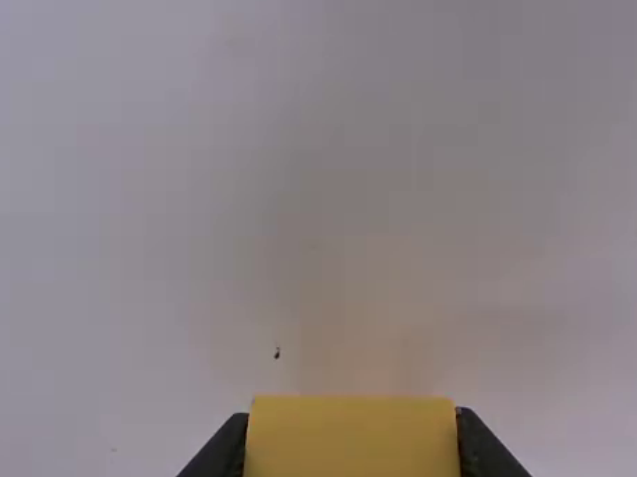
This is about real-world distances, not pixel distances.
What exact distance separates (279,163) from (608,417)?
9.7cm

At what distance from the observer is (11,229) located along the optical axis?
11.7 centimetres

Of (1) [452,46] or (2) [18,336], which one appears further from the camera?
(2) [18,336]

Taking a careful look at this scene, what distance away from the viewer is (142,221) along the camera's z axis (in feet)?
0.370

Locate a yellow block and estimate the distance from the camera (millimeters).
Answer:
[351,466], 81 millimeters

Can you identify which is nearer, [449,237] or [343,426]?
[343,426]

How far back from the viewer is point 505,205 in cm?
10.4

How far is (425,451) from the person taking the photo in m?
0.081

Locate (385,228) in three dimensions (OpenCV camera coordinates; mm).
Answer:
(13, -2, 108)

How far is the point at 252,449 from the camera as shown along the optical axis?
0.083 meters

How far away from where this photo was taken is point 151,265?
118 mm

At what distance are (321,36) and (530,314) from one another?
0.232 ft

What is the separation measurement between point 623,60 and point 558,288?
46mm

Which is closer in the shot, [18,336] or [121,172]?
[121,172]

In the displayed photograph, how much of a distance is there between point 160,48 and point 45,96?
0.025 meters

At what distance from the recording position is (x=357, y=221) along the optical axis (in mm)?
108

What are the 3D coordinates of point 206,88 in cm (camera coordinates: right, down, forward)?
(-2.0, -2.7, 9.9)

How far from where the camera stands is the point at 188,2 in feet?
0.305
